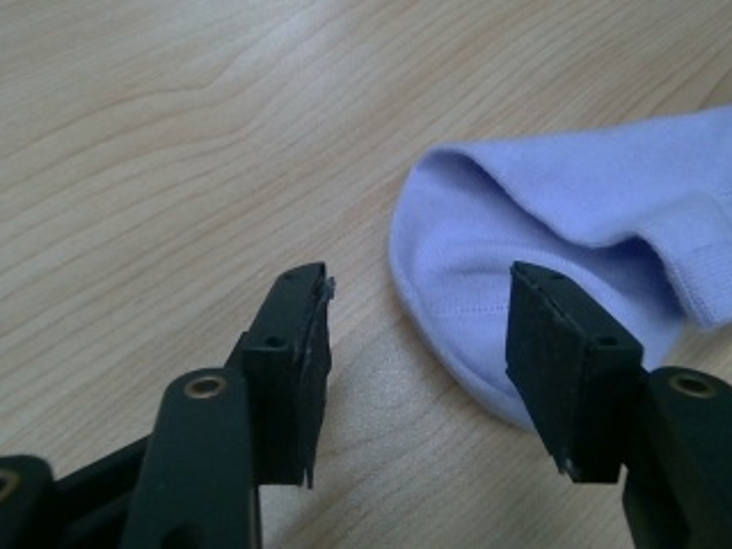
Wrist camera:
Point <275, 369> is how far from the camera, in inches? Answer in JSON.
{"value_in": 2.8}
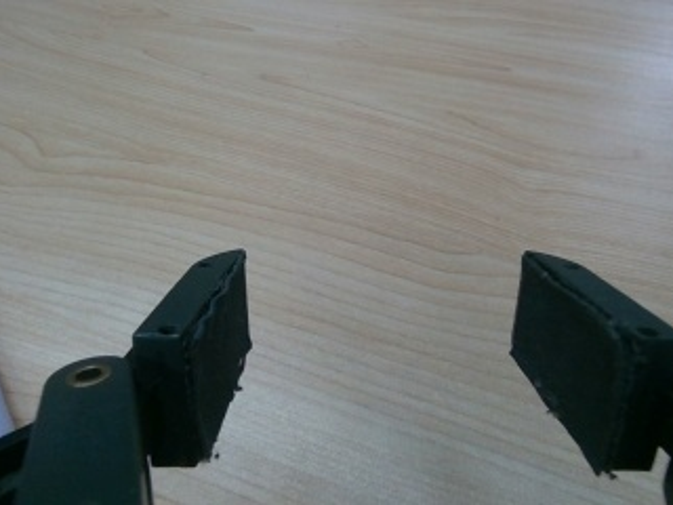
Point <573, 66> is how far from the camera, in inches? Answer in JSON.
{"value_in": 10.9}
